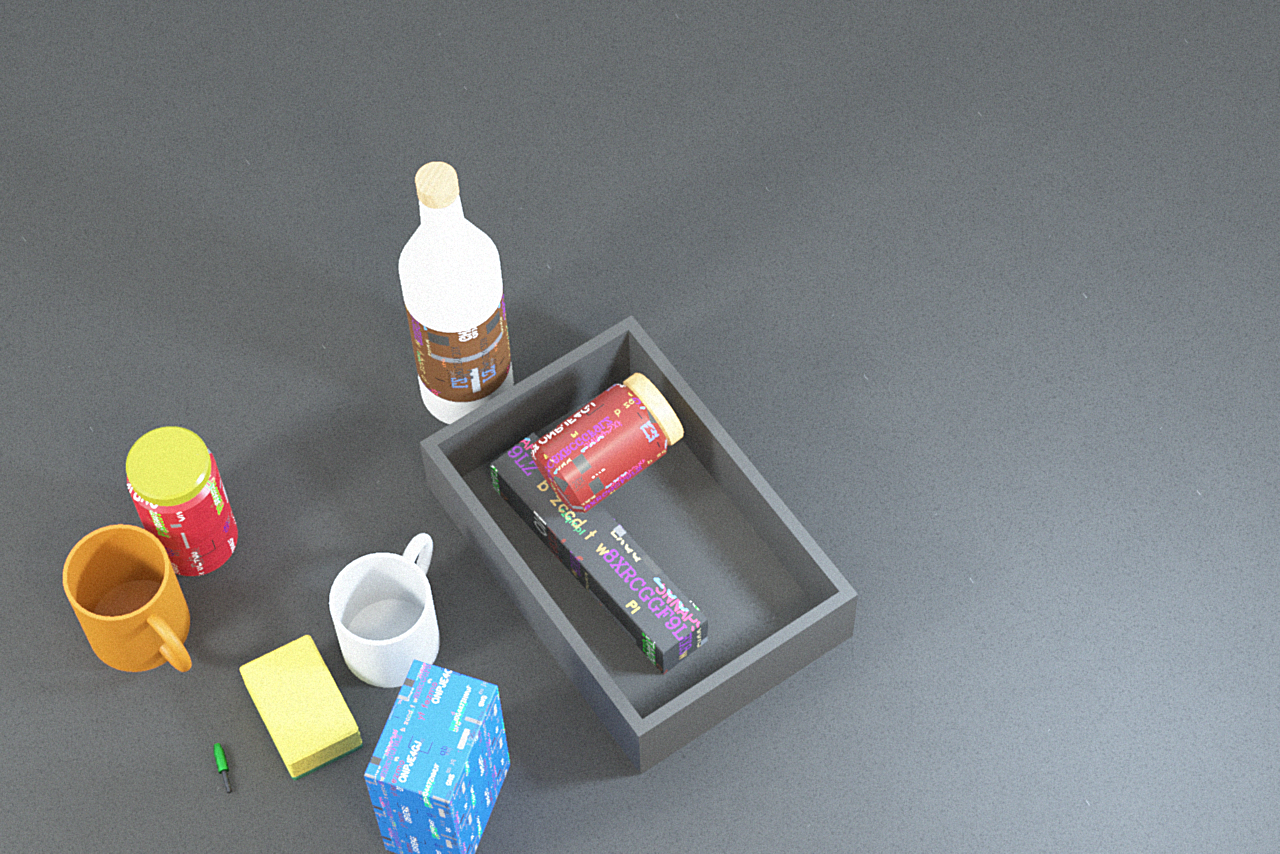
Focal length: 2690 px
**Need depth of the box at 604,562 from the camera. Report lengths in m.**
The camera is 2.07 meters from the box at 604,562.

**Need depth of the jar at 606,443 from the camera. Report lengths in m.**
The camera is 2.04 meters from the jar at 606,443.

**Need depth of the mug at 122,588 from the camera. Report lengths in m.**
The camera is 2.11 meters from the mug at 122,588.

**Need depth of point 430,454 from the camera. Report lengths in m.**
The camera is 2.09 meters from point 430,454.

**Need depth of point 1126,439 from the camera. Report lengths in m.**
The camera is 2.17 meters from point 1126,439.

